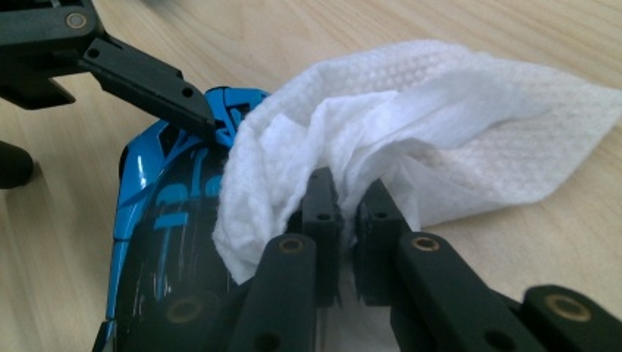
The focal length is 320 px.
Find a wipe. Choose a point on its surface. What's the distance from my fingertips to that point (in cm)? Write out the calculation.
Where the fingertips would meet: pixel (335, 194), depth ≈ 11.2 cm
Wipe: pixel (474, 128), depth ≈ 8.8 cm
Ahead = object depth − fingertip depth = 8.8 − 11.2 = -2.4 cm
Right of the fingertips ≈ 3.6 cm
Down from the fingertips ≈ -2.0 cm
Distance = √(ahead² + right² + down²) = √((-2.4)² + 3.6² + (-2.0)²) = 4.8 cm
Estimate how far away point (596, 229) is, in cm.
9.0
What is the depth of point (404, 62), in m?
0.10
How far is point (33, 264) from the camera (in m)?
0.15
